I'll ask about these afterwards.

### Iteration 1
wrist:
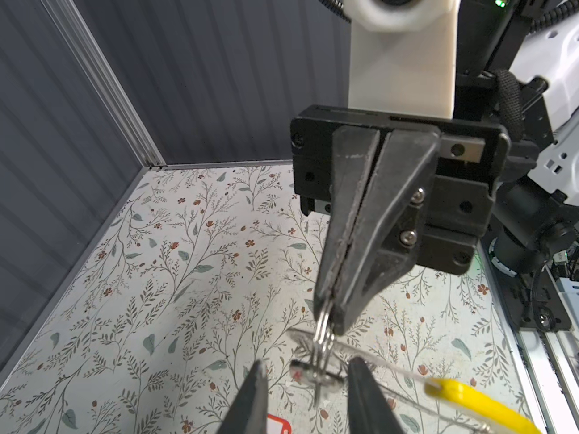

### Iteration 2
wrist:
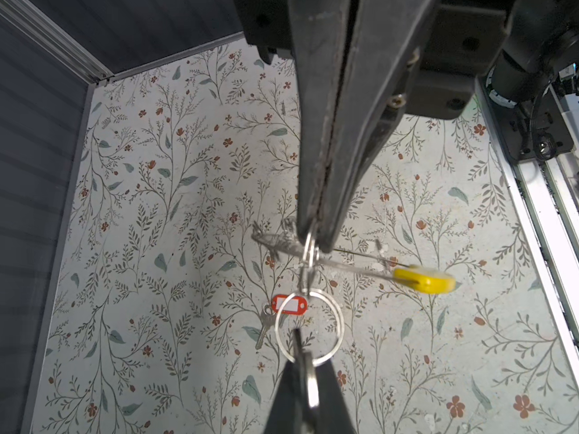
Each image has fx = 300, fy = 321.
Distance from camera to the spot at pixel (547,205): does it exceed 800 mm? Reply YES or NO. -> NO
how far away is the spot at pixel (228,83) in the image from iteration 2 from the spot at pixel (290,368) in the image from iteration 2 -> Roughly 545 mm
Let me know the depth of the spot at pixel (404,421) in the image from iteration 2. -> Roughly 328 mm
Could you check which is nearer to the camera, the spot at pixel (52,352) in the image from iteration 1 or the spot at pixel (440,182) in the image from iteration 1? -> The spot at pixel (440,182) in the image from iteration 1
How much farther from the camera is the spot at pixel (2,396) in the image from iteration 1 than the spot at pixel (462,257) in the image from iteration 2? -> 114 mm
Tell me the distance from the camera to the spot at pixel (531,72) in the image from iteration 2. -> Roughly 296 mm
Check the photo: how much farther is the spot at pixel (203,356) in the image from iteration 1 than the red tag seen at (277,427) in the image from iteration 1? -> Roughly 75 mm
